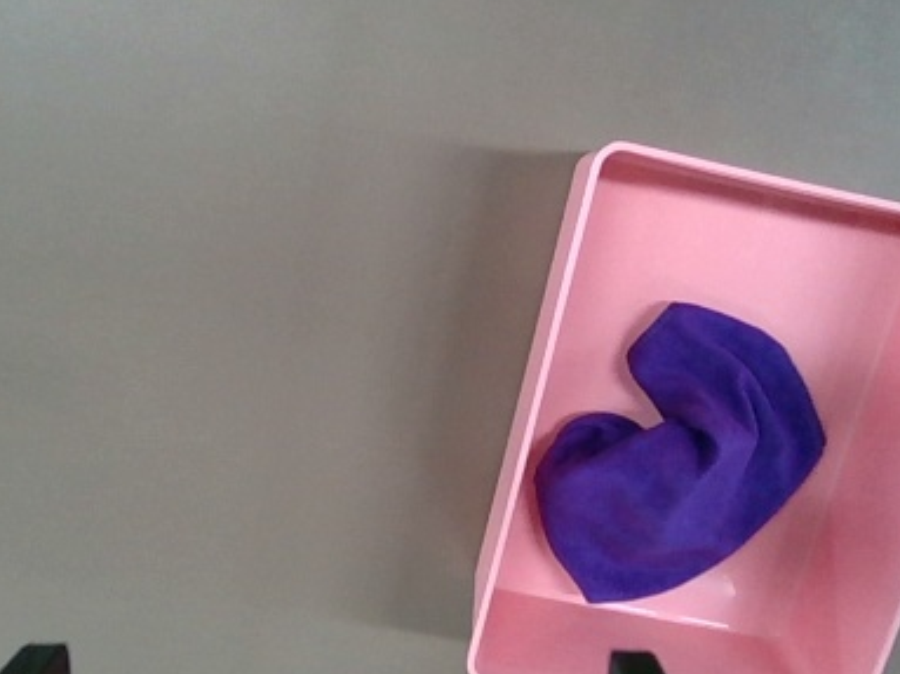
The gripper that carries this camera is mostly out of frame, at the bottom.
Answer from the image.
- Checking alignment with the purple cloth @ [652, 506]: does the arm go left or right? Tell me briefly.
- Should be right.
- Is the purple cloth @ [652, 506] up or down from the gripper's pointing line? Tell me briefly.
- Shift down.
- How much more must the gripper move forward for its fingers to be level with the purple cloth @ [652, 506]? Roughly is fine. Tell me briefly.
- About 0.39 m along the axis.
